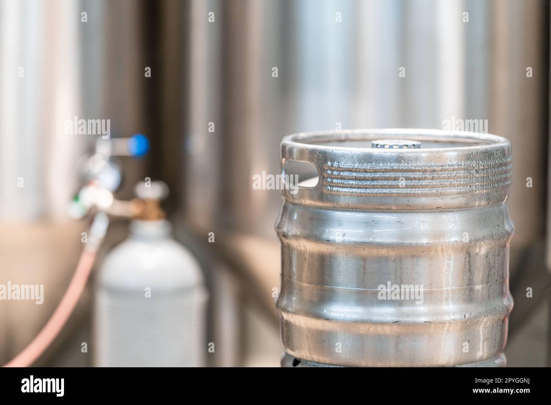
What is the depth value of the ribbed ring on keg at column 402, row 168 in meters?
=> 1.30
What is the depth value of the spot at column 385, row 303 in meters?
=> 1.34
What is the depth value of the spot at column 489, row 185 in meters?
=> 1.34
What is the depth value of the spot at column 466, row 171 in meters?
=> 1.32
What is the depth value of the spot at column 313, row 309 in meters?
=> 1.38
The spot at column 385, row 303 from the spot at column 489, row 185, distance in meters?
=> 0.20
